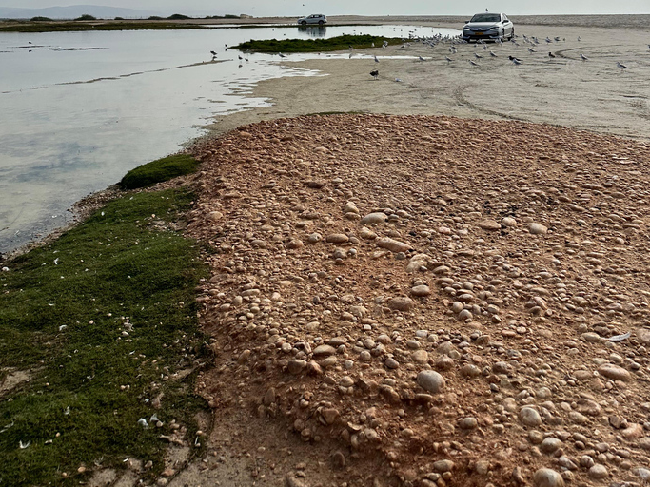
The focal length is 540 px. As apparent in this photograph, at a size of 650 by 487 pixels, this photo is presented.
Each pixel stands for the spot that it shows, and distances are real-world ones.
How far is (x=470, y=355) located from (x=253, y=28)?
77628 mm

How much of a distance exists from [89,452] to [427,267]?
12.7ft

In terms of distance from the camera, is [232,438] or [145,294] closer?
[232,438]

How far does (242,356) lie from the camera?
16.5ft

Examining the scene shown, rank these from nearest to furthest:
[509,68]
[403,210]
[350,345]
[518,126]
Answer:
[350,345] → [403,210] → [518,126] → [509,68]

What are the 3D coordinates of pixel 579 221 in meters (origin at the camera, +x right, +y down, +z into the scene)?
(3.38, -0.30, 7.19)

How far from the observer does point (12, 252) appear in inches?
319

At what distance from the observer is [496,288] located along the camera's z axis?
5.71m

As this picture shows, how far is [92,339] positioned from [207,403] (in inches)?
65.8

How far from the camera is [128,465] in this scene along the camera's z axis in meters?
4.07

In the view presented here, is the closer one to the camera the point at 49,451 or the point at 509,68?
the point at 49,451

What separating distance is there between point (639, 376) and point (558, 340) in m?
0.67

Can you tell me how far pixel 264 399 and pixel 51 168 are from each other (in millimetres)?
9764

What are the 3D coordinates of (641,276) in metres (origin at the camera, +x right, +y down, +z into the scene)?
(3.45, 0.36, 5.89)

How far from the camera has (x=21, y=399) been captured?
4726mm

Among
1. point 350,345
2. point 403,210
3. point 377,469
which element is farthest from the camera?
point 403,210

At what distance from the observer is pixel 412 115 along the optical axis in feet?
42.9

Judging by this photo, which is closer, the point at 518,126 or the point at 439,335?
the point at 439,335

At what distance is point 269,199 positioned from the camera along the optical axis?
828cm

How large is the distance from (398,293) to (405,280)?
1.03 ft

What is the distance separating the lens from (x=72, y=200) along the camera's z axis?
10155mm

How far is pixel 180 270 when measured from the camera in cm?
655

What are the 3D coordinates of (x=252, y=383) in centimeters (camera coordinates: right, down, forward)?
(-64, 124, 474)
